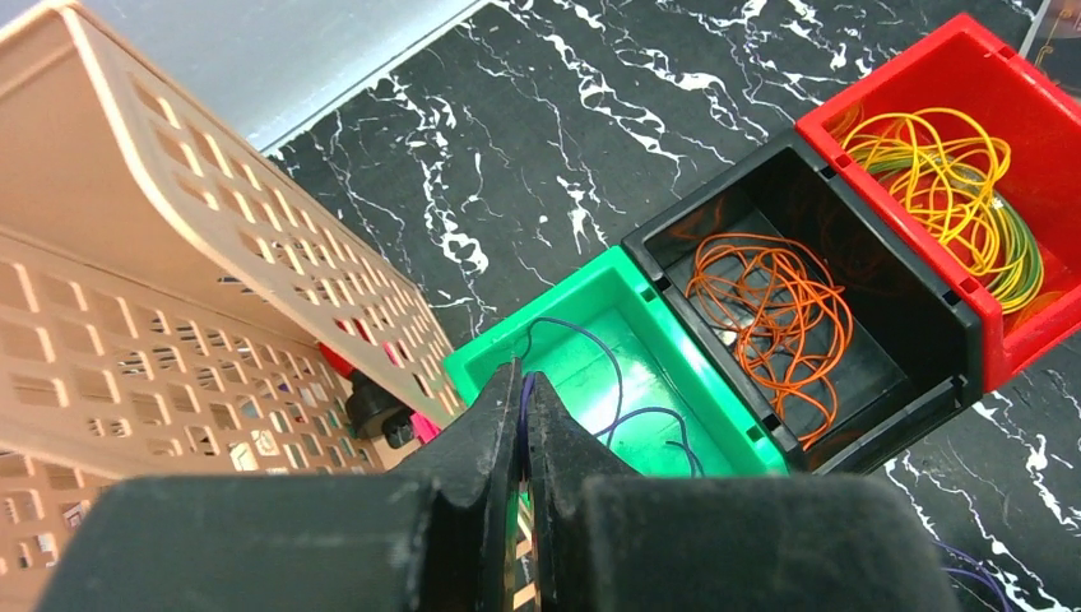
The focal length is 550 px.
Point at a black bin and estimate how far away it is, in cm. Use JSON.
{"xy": [906, 376], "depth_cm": 33.7}
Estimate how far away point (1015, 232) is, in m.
0.339
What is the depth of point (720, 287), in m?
0.369
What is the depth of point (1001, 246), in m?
0.344
